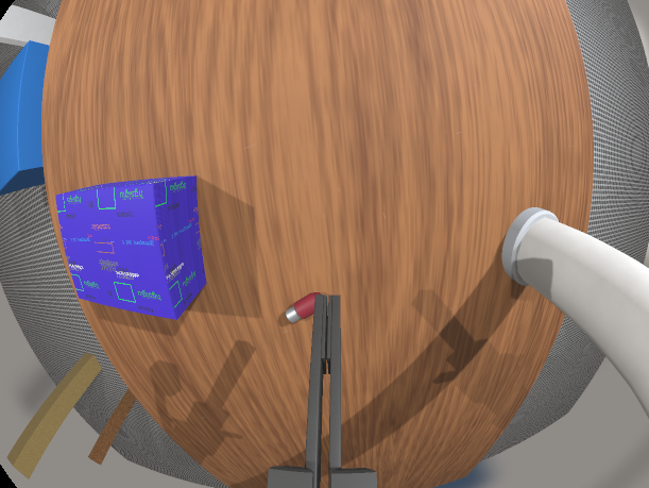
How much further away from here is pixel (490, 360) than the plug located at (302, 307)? 0.061 meters.
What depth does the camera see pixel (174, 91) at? 0.171 meters.
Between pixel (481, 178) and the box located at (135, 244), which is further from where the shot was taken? Pixel (481, 178).
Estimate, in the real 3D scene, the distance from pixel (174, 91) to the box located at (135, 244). 0.138 meters.
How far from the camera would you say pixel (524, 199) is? 0.206 meters.
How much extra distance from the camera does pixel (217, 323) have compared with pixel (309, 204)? 0.038 meters.
